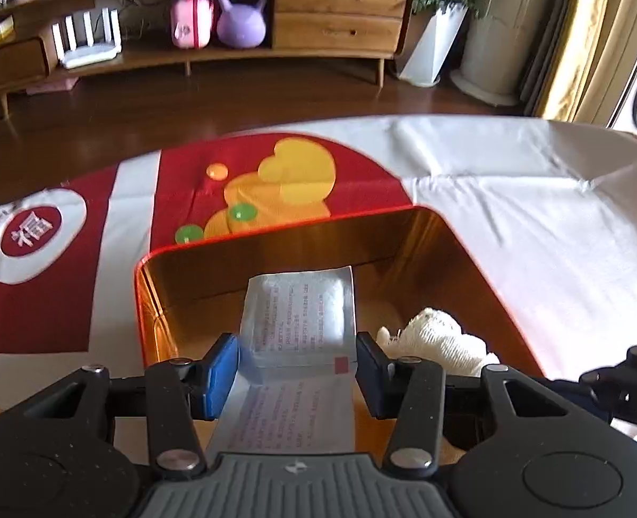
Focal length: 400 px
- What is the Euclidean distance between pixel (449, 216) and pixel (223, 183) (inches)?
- Looks like 7.7 inches.
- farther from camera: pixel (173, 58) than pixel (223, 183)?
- Yep
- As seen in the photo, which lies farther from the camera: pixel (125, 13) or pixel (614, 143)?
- Pixel (125, 13), by depth.
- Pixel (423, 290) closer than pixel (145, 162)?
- Yep
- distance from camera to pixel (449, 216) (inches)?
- It's about 13.0 inches away.
